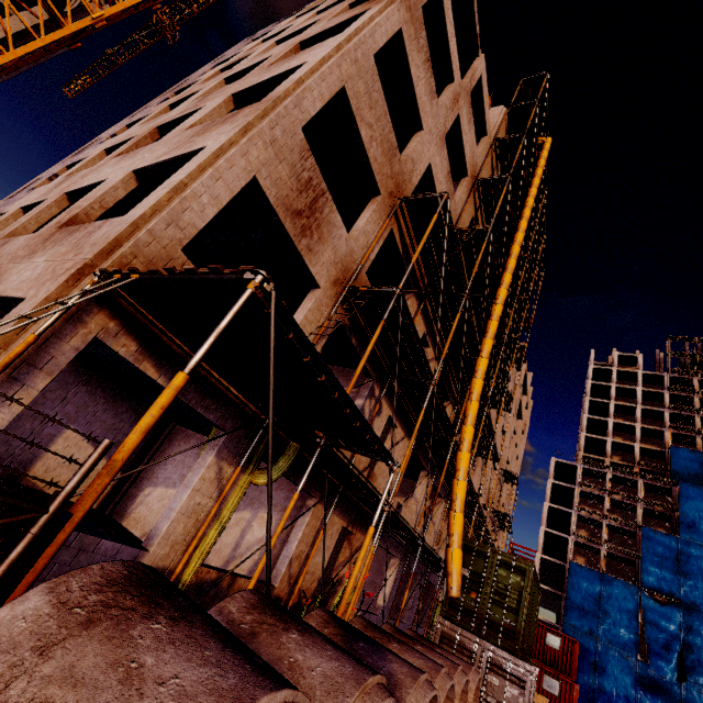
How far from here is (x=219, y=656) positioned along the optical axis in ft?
4.69

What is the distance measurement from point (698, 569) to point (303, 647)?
68.0m

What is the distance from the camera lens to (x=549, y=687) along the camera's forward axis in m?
24.2

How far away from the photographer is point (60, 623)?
4.78ft

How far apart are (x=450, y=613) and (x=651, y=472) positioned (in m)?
68.6

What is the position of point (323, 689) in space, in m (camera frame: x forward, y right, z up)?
(2.05, -0.16, -1.97)

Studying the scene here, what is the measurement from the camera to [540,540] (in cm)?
5506

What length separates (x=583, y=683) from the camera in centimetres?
4328

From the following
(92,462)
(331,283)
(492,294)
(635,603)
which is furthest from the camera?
(635,603)

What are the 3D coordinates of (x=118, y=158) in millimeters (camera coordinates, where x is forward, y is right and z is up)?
(10469, -6952, 5741)

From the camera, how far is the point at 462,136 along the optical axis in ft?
51.8

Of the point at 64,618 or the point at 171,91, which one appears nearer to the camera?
the point at 64,618

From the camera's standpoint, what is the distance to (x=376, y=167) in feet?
33.2

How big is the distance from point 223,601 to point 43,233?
8.36 metres

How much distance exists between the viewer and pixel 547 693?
24.1 metres

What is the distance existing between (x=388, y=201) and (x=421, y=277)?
325 cm

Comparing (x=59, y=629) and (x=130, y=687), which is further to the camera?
(x=59, y=629)

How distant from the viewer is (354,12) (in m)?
11.1

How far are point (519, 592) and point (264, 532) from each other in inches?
328

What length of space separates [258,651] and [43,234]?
8.71m

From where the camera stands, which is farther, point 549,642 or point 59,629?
point 549,642

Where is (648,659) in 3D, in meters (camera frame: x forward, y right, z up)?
(42.31, 35.77, -37.09)

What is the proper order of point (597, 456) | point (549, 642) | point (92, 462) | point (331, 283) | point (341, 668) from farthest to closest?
point (597, 456), point (549, 642), point (331, 283), point (341, 668), point (92, 462)
